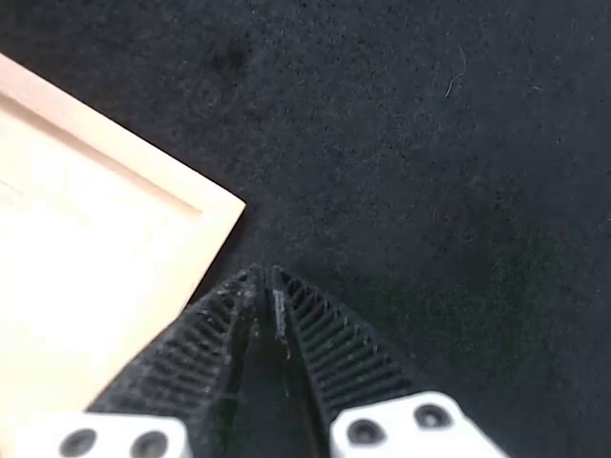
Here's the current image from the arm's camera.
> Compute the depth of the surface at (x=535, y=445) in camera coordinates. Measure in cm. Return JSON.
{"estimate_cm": 16.3}
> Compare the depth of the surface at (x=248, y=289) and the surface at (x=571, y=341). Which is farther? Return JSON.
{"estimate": "surface at (x=571, y=341)"}
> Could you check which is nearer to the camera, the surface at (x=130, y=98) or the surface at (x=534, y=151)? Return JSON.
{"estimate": "surface at (x=130, y=98)"}
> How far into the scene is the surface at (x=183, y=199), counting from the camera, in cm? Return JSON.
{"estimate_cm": 13.7}
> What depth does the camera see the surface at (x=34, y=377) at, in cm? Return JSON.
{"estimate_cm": 12.5}
